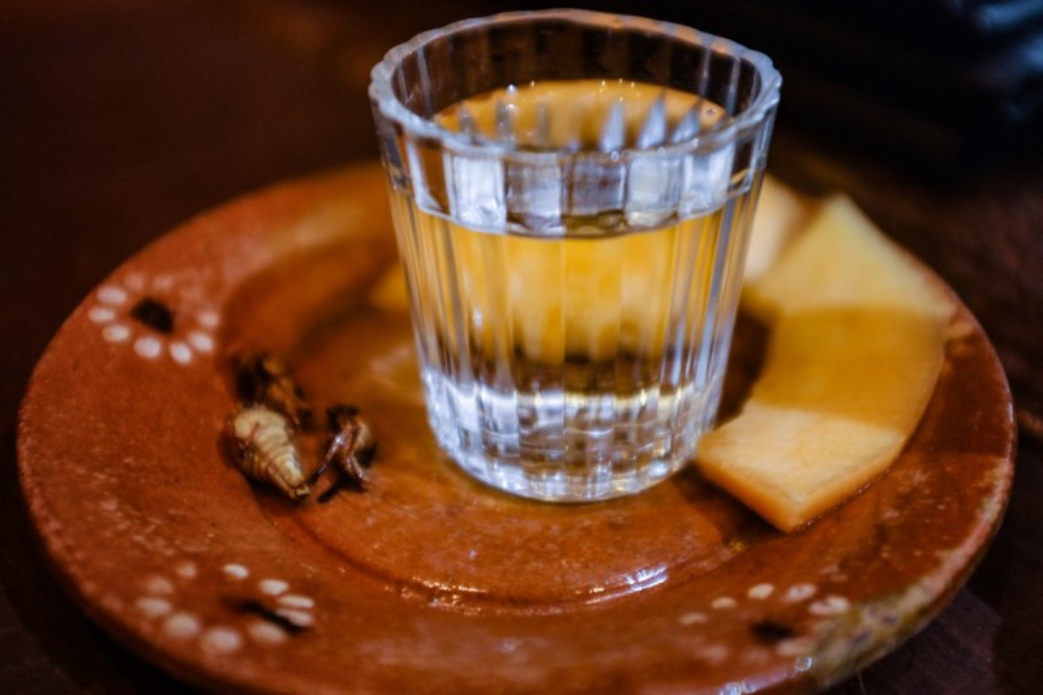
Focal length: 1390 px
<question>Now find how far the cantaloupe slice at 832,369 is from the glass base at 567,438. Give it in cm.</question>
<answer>about 4.1 cm</answer>
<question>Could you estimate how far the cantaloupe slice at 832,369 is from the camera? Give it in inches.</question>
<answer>about 8.2 in</answer>
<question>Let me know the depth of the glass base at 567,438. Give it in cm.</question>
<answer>about 20.2 cm</answer>
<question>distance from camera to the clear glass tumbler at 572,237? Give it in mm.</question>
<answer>about 188 mm</answer>
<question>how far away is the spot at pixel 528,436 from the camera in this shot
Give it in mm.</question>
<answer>about 203 mm</answer>
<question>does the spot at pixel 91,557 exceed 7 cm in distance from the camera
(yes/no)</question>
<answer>yes</answer>
